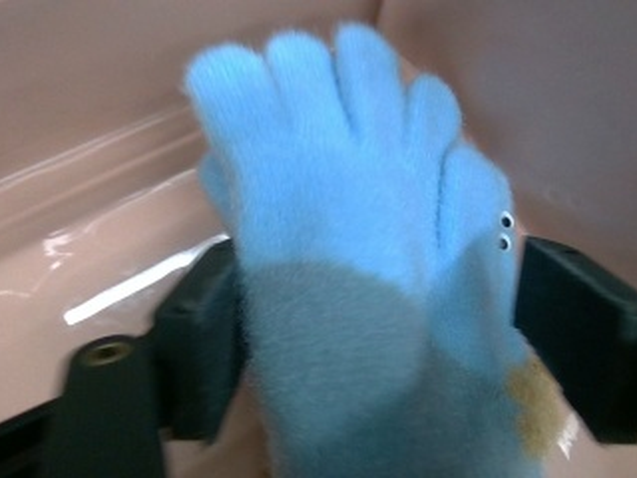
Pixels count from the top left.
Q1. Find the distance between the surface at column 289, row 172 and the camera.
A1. 0.089 meters

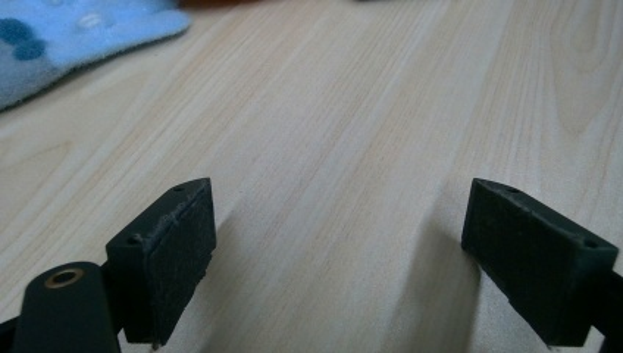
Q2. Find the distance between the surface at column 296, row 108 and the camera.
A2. 0.130 meters

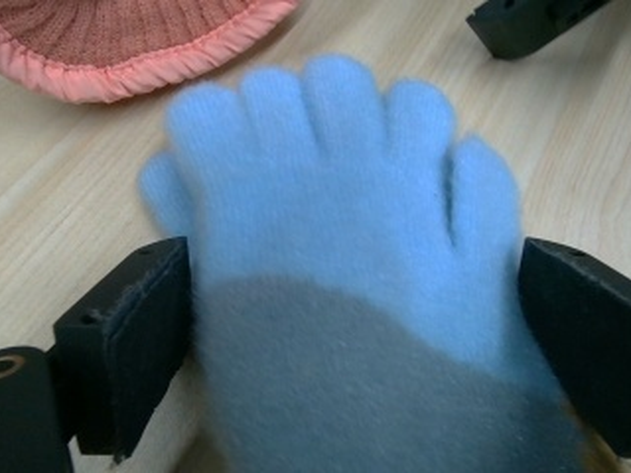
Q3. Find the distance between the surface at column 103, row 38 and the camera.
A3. 0.113 meters

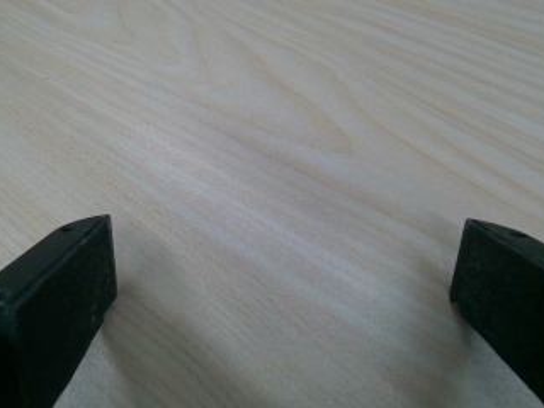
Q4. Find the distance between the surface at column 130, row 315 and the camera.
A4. 0.093 meters

